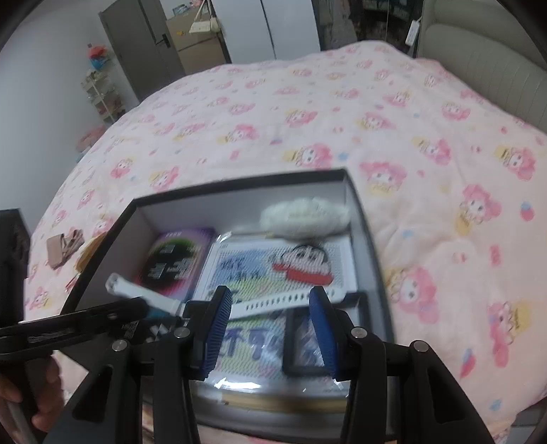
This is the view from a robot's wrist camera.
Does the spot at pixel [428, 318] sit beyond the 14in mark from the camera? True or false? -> false
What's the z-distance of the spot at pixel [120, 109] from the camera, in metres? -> Maybe 1.826m.
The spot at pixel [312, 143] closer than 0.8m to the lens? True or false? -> true
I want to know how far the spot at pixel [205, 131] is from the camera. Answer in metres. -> The depth is 0.549m.
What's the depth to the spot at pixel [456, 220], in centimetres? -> The spot at pixel [456, 220] sits about 24.3cm away.
